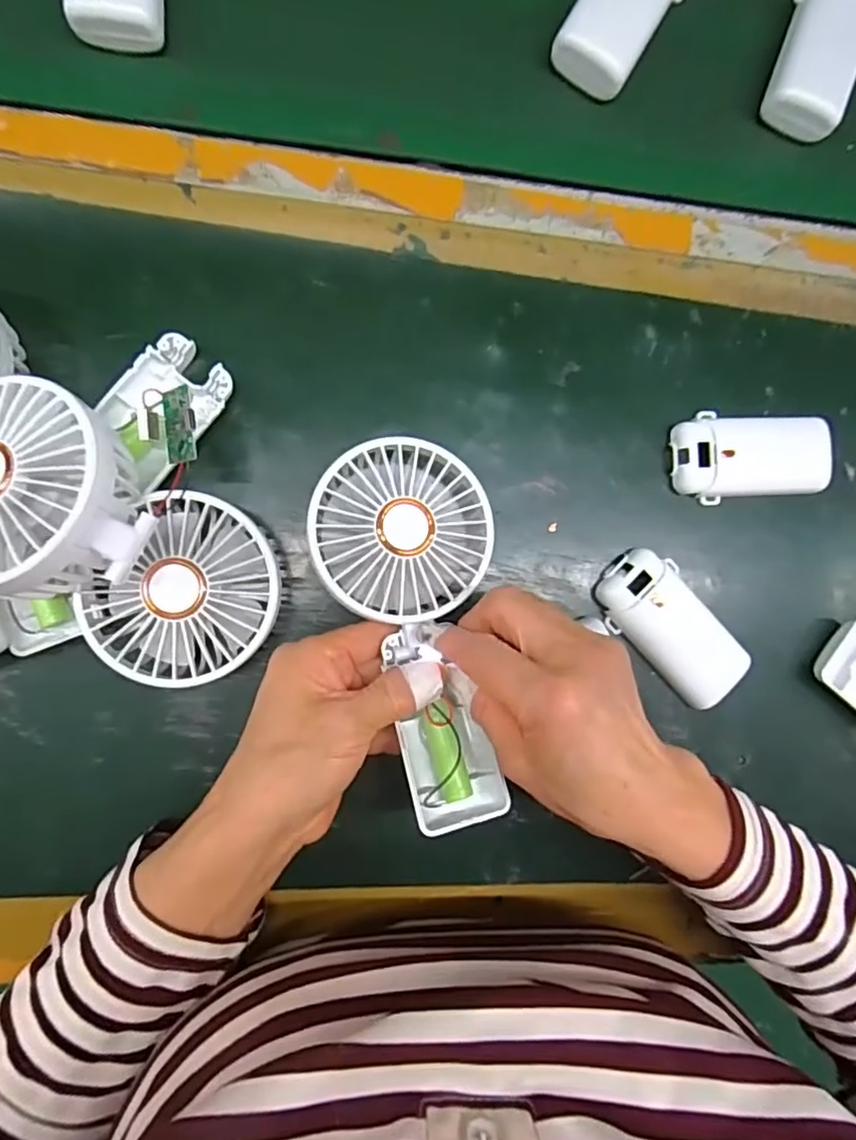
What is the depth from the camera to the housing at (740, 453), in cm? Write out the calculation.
Edge pixels: (669, 458), (833, 458)
Physical size parallel to the image plane: about 9.3 cm
Size in pixels = 833 - 669 = 164 px
Focal length: about 610 px
Distance = focal length * physical size / size in pixels = 610 * 9.3 / 164 = 34.6 cm
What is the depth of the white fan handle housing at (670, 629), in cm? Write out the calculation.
Edge pixels: (606, 566), (736, 686)
Physical size parallel to the image plane: about 9.8 cm
Size in pixels = sqrt((736 - 606)^2 + (686 - 566)^2) = 177 px
Distance = focal length * physical size / size in pixels = 610 * 9.8 / 177 = 33.8 cm
